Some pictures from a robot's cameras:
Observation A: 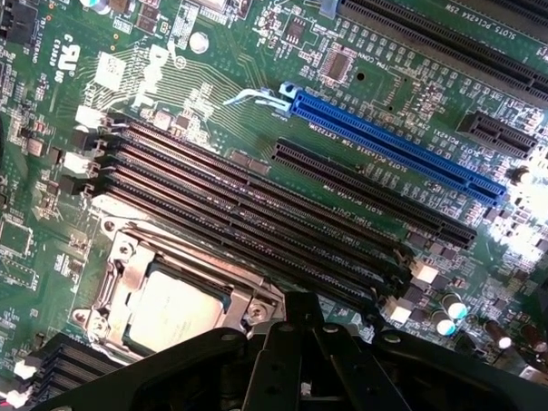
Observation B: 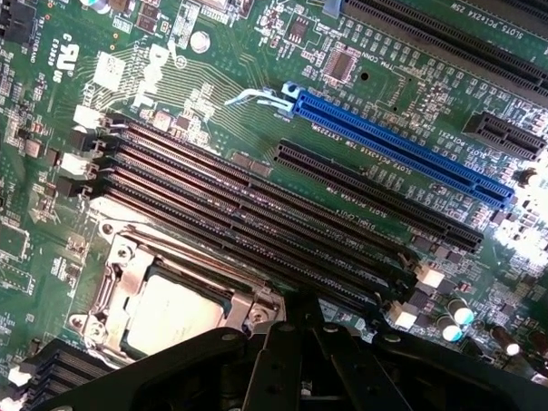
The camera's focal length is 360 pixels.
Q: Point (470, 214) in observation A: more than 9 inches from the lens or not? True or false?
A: False
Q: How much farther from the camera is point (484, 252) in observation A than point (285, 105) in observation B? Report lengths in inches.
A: 0.9 inches
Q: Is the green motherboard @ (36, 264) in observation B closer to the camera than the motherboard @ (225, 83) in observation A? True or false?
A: False
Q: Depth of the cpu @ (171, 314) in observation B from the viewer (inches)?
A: 6.5 inches
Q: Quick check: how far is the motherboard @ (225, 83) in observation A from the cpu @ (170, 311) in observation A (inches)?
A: 4.3 inches
